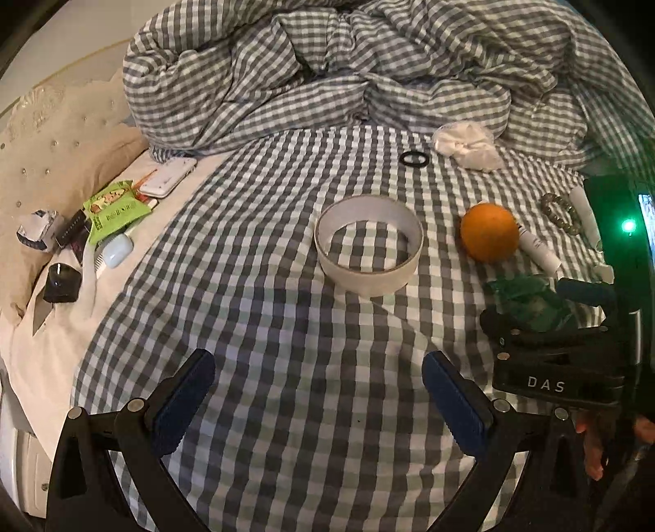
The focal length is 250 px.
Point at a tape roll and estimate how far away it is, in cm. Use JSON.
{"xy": [367, 207], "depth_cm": 21.1}
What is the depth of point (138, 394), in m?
0.136
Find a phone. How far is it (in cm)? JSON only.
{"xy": [174, 170], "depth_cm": 34.9}
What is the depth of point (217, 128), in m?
0.333
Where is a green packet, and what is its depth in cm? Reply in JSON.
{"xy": [114, 207], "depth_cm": 26.3}
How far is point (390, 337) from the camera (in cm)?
15.4
